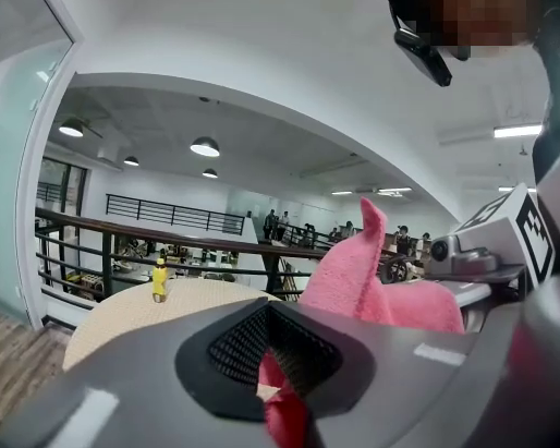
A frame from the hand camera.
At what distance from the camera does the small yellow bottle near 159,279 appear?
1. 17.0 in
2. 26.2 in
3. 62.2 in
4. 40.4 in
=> 2
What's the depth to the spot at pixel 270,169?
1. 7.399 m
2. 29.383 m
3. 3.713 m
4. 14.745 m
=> 1
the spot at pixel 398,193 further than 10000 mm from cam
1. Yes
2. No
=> 2
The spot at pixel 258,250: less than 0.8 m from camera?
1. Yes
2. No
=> 2
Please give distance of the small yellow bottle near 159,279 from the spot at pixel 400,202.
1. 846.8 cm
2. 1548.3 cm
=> 1
